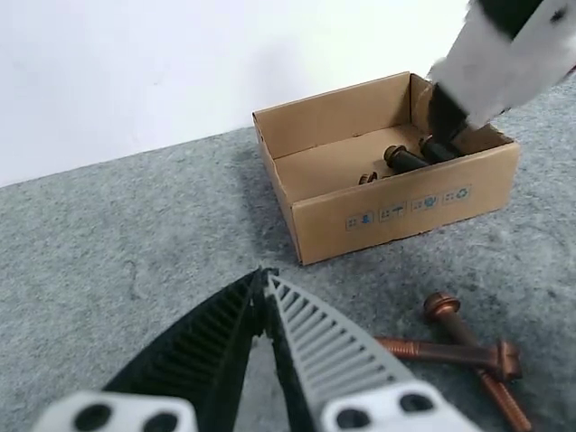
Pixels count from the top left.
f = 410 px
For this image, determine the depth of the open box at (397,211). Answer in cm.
~26.2 cm
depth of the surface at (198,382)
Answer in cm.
~8.5 cm
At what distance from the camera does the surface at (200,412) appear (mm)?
~76 mm
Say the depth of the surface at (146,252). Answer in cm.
~31.7 cm
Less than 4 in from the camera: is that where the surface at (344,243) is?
No
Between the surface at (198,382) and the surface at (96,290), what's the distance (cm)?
~24.3 cm
